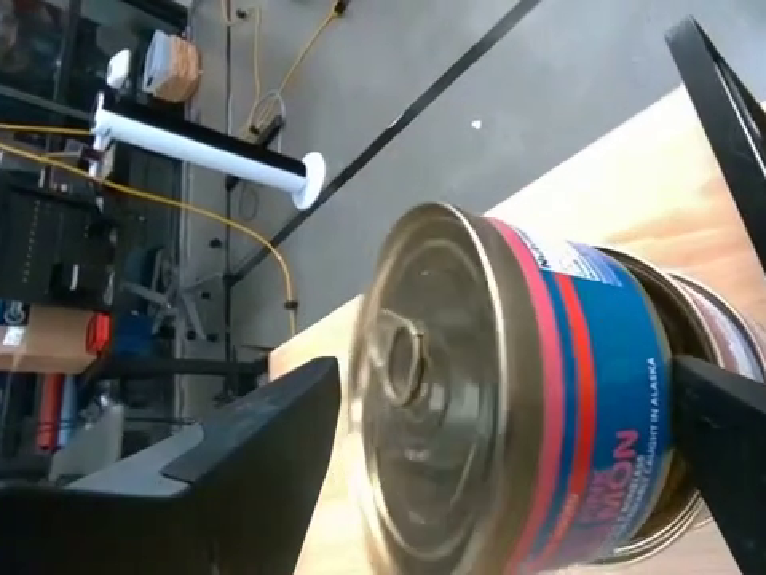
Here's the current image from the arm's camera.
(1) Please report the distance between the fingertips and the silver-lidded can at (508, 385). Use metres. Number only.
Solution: 0.024
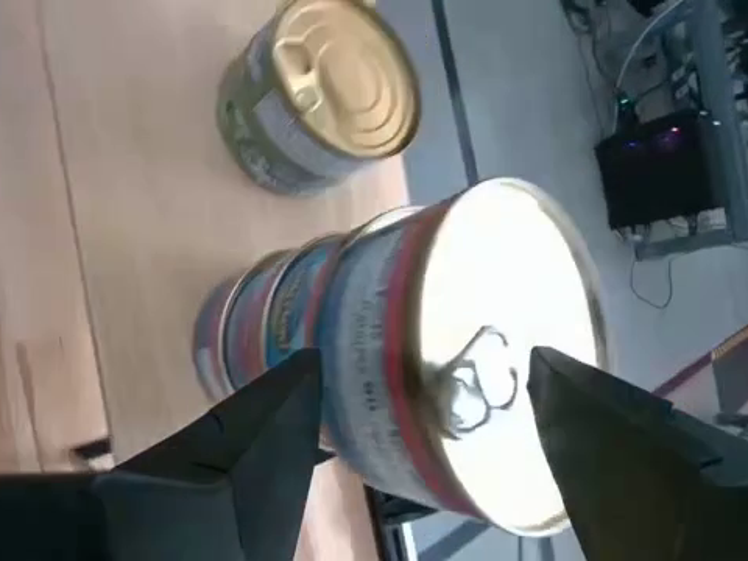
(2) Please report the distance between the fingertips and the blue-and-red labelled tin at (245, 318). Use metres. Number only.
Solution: 0.102
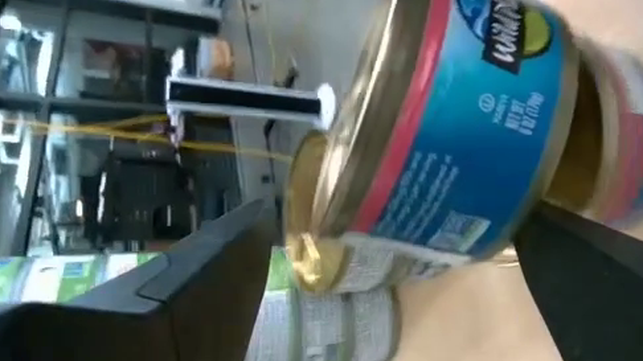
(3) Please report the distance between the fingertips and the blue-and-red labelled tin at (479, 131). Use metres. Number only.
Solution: 0.038
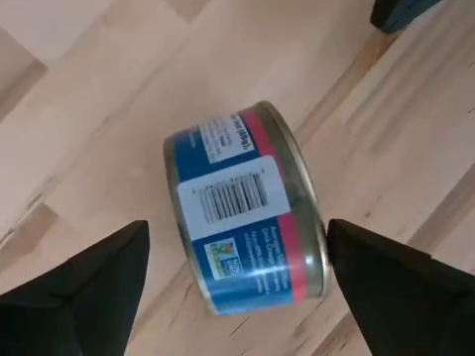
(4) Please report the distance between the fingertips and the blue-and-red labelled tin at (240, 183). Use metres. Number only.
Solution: 0.020
